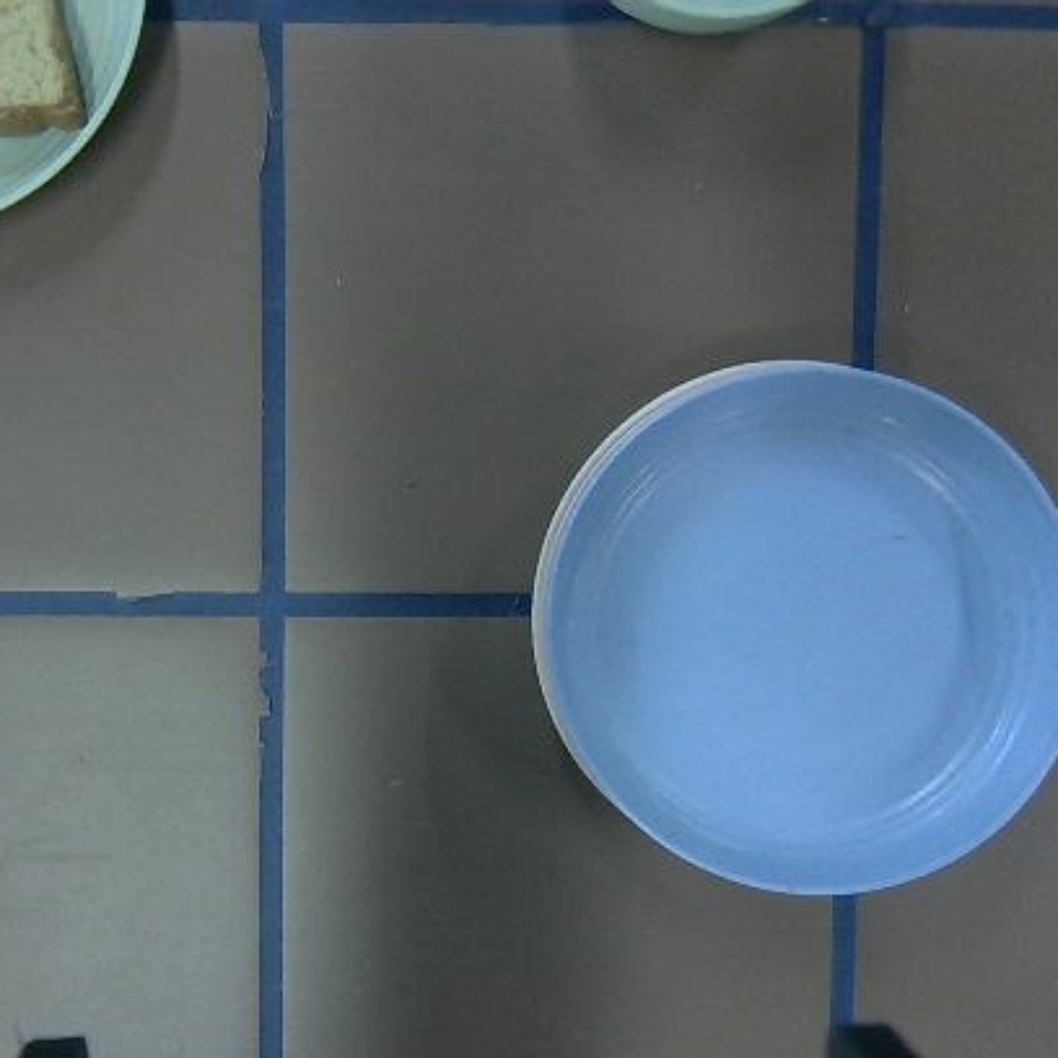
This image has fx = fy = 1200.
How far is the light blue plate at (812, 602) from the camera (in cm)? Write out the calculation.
Physical size ~ 20.8 cm
Edges: (810, 364), (810, 890)
Apparent size = 890 - 364 = 526 px
Depth = focal length * physical size / apparent size = 1200 * 20.8 / 526 = 47.5 cm
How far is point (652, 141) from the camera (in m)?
0.490
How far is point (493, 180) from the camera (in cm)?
49.1
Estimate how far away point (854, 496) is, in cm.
49.0
